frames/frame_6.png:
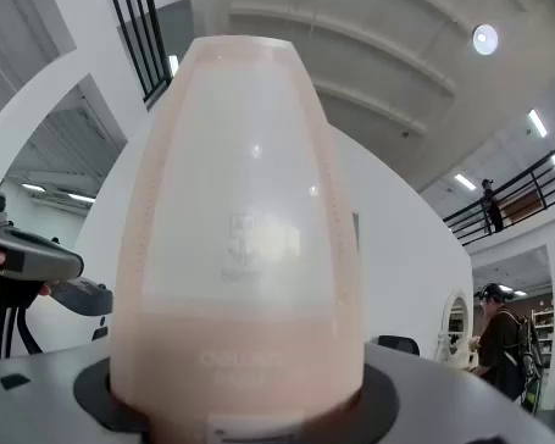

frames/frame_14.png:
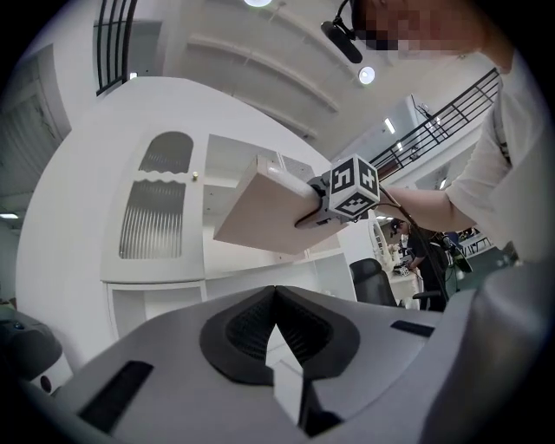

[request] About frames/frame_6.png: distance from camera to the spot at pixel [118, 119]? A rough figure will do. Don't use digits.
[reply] One hundred eleven centimetres
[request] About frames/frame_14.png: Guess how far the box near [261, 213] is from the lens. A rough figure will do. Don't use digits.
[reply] Twenty-seven centimetres
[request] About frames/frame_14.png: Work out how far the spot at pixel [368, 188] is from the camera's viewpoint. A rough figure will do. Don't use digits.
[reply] Eighteen centimetres
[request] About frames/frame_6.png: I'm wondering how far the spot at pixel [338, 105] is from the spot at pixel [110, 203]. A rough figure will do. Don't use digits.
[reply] Four hundred eighty-two centimetres
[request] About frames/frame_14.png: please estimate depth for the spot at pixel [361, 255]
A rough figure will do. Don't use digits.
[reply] One hundred twenty-four centimetres
